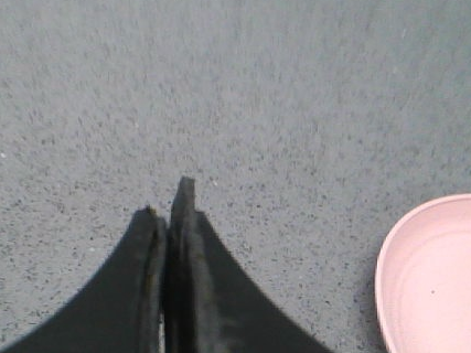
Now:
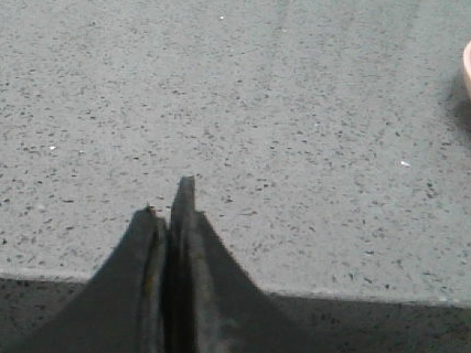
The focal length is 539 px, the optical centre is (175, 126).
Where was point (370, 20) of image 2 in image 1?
[303, 145]
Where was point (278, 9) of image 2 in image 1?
[212, 136]
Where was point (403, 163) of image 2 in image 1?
out of view
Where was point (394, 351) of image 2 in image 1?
out of view
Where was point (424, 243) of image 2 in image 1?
out of view
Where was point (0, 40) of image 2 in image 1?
out of view
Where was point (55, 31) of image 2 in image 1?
out of view
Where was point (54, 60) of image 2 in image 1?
out of view
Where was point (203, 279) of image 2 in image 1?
on the gripper
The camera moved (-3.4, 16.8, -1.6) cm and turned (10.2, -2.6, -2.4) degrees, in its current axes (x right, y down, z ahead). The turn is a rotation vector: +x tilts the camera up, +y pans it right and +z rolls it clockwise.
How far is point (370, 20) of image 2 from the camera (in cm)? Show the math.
Same point in image 1: (303, 145)
Lens distortion: small
Corrected for the turn = (303, 145) rotated by (-10.2, 2.6, 2.4) degrees = (330, 250)
Disparity in y = 250 - 20 = 230 px
Pixels from centre = 250 - 126 = 124 px
Depth = (focal length * move down - pixels from centre * move ahead) / disparity = (539 * 16.8 - 124 * (-1.6)) / 230 = (9055.2 - (-198.4)) / 230 = 9253.6 / 230 = 40.2 cm
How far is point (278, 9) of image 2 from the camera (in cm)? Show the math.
Same point in image 1: (212, 136)
Lens distortion: small
Corrected for the turn = (212, 136) rotated by (-10.2, 2.6, 2.4) degrees = (235, 236)
Disparity in y = 236 - 9 = 227 px
Pixels from centre = 236 - 126 = 110 px
Depth = (focal length * move down - pixels from centre * move ahead) / disparity = (539 * 16.8 - 110 * (-1.6)) / 227 = (9055.2 - (-176)) / 227 = 9231.2 / 227 = 40.7 cm
